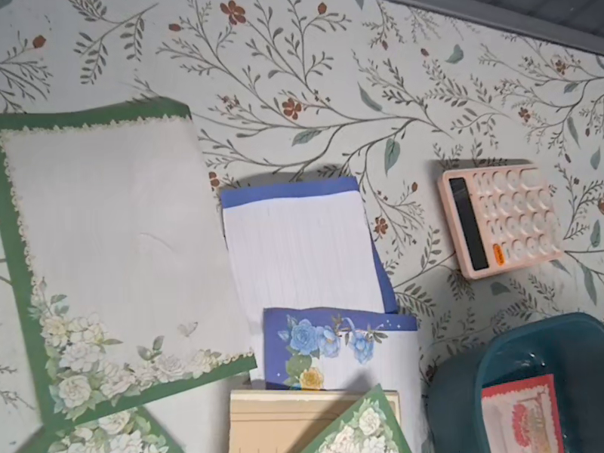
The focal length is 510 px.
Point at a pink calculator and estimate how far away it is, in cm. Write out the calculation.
Location: (496, 201)
Endpoints: (488, 166), (514, 269)
Size in the image = √((514 − 488)² + (269 − 166)²) = 106 px
Physical size ≈ 8.5 cm
Depth = focal length × physical size / size in the image = 510 × 8.5 / 106 = 40.9 cm
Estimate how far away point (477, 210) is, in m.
0.42
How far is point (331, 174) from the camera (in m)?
0.38
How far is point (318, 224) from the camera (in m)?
0.35
